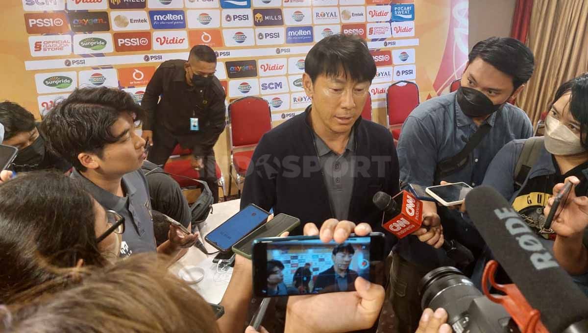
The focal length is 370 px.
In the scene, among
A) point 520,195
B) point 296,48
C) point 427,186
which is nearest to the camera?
point 520,195

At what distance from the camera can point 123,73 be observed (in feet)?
11.2

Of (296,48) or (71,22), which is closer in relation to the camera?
(71,22)

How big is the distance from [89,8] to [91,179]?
2562 mm

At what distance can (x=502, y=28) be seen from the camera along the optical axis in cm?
472

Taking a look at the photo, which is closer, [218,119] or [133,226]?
[133,226]

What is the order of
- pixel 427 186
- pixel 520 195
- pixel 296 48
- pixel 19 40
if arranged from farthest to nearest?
pixel 296 48, pixel 19 40, pixel 427 186, pixel 520 195

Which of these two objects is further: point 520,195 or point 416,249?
point 416,249

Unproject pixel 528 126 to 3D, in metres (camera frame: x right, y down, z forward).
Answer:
(1.05, -0.18, 1.67)

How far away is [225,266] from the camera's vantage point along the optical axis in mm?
1598

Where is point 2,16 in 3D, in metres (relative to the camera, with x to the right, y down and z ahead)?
(-2.34, -1.20, 3.01)

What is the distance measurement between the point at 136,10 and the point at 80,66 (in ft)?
2.30

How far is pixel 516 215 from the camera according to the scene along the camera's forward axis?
48cm

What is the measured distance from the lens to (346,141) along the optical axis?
1.41 m

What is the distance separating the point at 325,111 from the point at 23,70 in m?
3.05

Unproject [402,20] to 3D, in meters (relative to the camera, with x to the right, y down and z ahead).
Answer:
(1.23, -1.65, 4.24)

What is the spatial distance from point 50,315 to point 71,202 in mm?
446

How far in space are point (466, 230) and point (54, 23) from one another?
349 centimetres

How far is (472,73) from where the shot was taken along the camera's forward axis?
5.04 ft

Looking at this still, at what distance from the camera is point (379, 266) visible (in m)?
0.79

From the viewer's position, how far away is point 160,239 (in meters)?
1.63

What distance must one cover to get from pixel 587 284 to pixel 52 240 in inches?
54.3

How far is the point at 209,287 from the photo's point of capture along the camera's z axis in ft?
4.92
